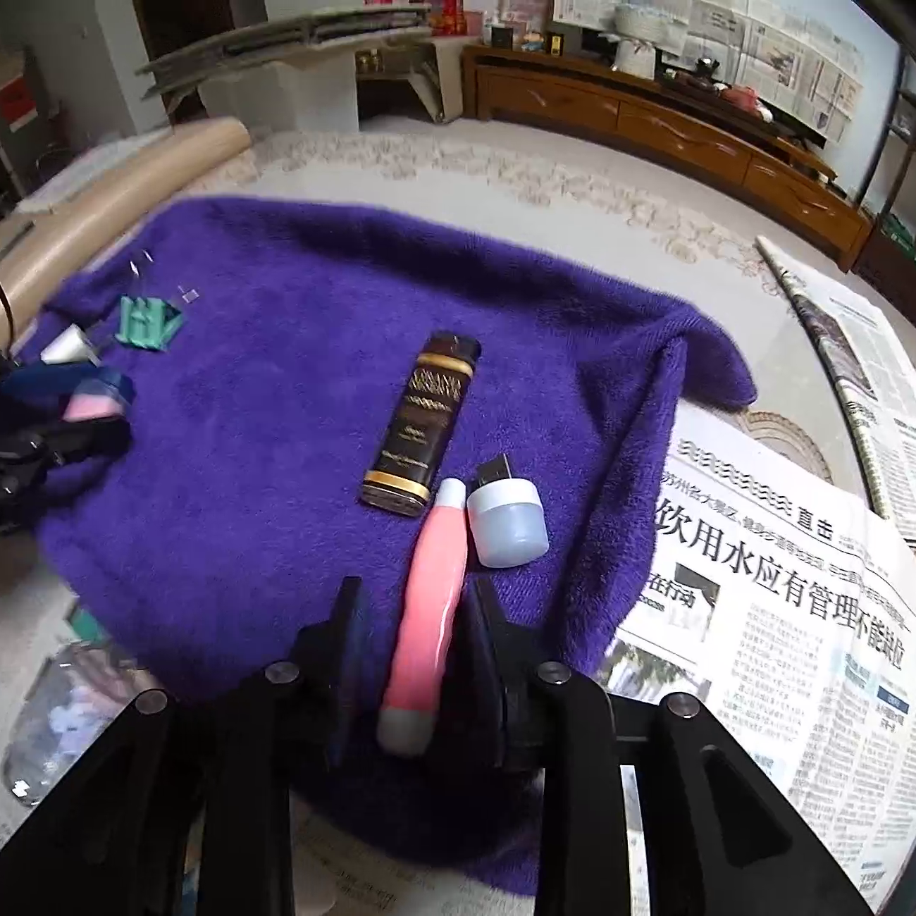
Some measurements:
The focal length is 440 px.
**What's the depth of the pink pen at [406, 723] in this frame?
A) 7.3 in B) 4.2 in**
B

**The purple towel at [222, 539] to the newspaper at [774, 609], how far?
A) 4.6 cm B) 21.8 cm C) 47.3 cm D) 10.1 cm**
B

